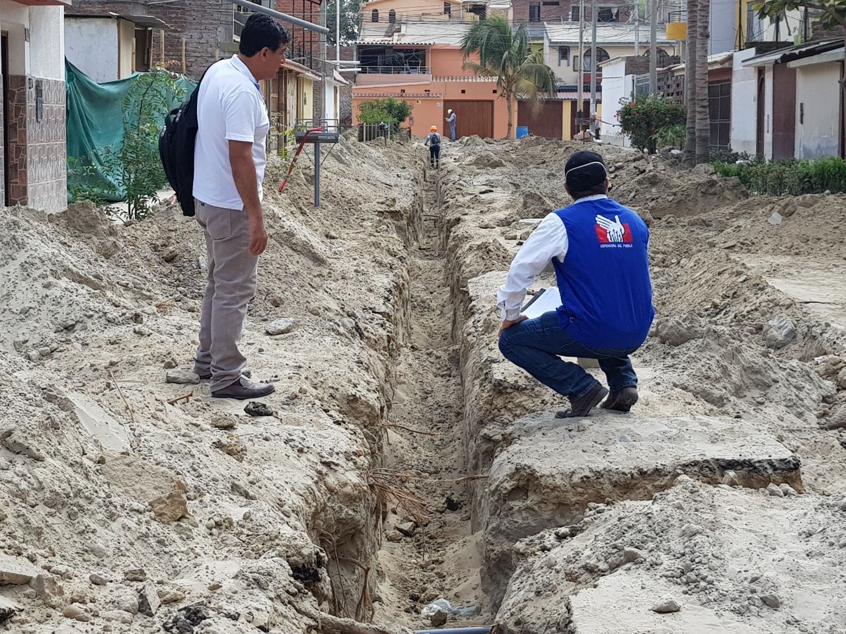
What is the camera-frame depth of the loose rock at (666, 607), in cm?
343.9
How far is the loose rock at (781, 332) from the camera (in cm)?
872.7
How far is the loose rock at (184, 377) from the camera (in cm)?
611.3
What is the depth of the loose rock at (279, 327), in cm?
805.5
